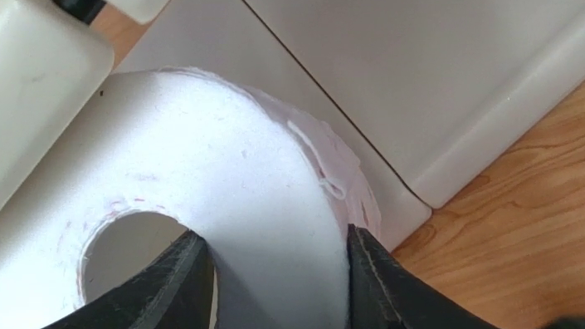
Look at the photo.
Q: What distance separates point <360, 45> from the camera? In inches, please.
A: 11.9 inches
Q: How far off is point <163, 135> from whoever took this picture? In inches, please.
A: 5.5 inches
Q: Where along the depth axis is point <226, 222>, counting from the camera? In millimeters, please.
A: 135 millimeters
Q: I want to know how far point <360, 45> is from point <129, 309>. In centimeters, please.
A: 24.2 centimeters
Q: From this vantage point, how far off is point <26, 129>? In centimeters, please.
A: 11.2 centimeters
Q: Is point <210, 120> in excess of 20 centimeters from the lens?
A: no
